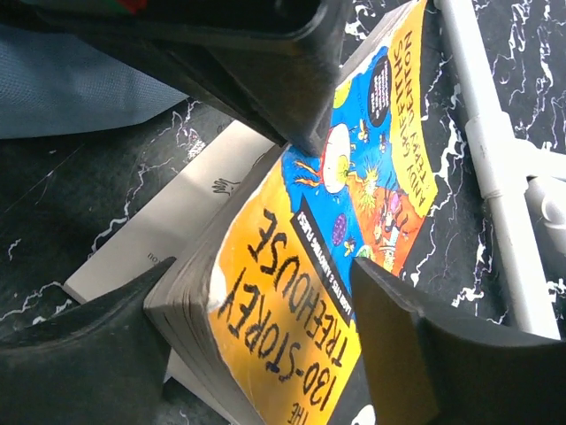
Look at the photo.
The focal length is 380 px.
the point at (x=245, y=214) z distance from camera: 10.3cm
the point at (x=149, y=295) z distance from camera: 9.8cm
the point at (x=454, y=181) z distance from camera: 31.7cm
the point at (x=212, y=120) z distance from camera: 22.4cm
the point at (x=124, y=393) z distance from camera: 6.7cm
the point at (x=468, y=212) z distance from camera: 31.5cm
